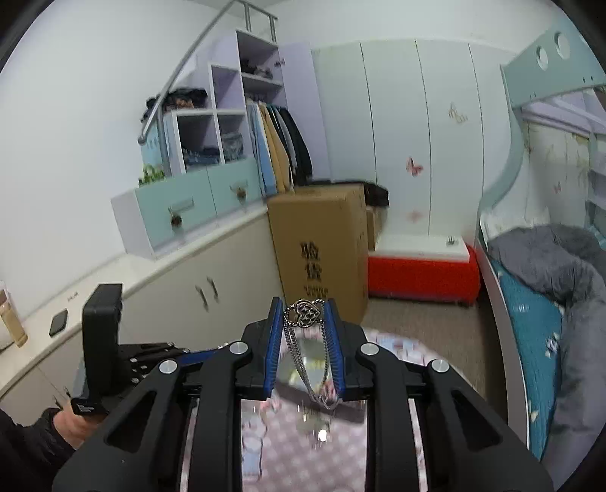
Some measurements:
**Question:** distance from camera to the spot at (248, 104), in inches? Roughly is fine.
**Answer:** 46 in.

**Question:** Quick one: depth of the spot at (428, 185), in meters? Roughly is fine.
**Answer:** Its depth is about 1.40 m.

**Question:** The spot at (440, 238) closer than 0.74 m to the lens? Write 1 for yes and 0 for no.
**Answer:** 0

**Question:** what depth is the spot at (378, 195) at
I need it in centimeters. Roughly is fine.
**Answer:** About 137 cm from the camera.

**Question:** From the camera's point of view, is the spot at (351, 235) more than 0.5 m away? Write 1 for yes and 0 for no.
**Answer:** 1

